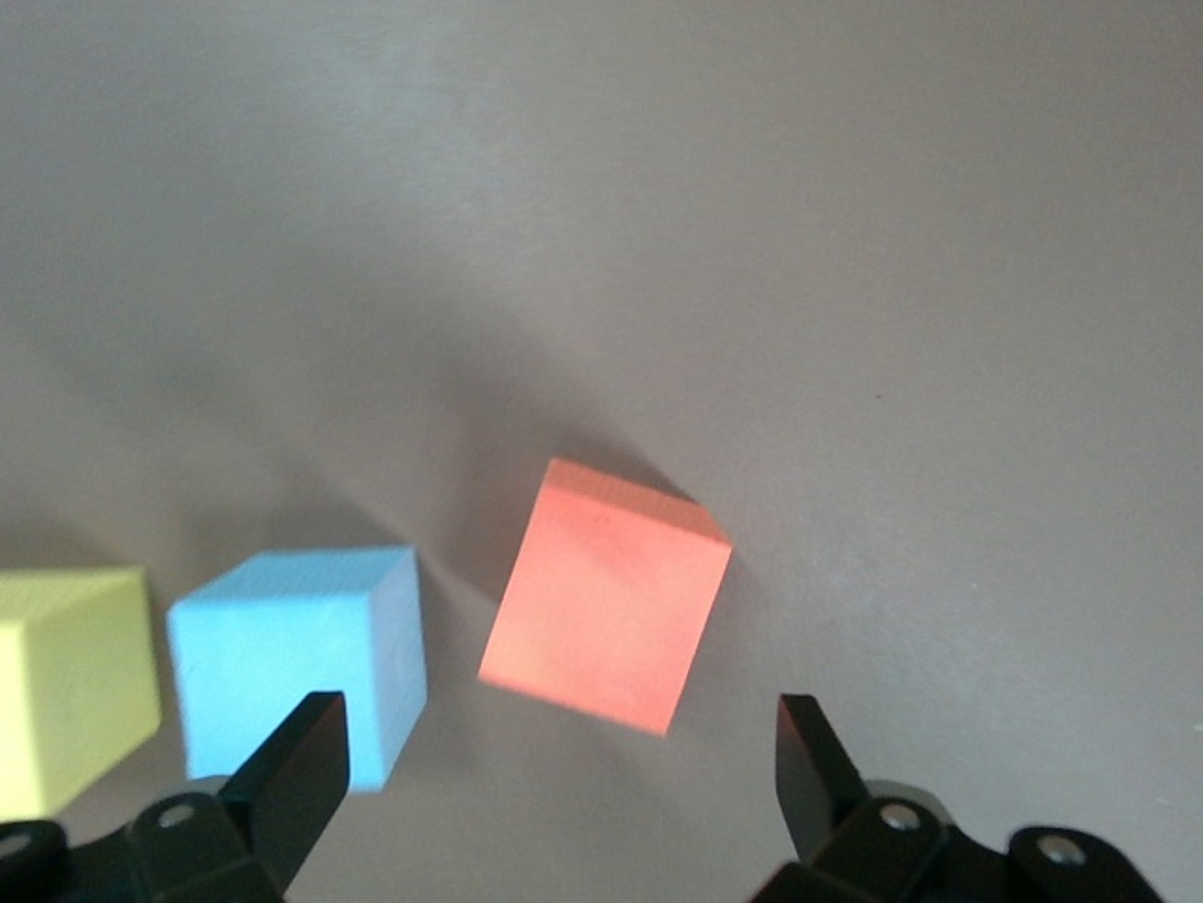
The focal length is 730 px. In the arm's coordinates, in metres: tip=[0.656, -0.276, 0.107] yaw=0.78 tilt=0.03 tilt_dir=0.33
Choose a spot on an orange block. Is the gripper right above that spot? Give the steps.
Orange block: pixel (606, 595)
Where the gripper would land: (568, 651)
Offset right in the picture ~ 0.012 m
Offset up in the picture ~ 0.016 m
Picture right, in the arm's axes = (cos(yaw), sin(yaw)) = (cos(0.78), sin(0.78)) = (0.711, 0.703)
Picture up, in the arm's axes = (-sin(yaw), cos(yaw)) = (-0.703, 0.711)
Move = offset right * picture right + offset up * picture up = 0.012 * (0.711, 0.703) + 0.016 * (-0.703, 0.711) = (-0.003, 0.020) m
New position = tip + move = (0.656, -0.276) + (-0.003, 0.020) = (0.653, -0.256) m
Distance to move = sqrt((-0.003)**2 + 0.020**2) = 0.02022 m
Lined up (within 0.02 m)? 0.02022 >= 0.02, so no
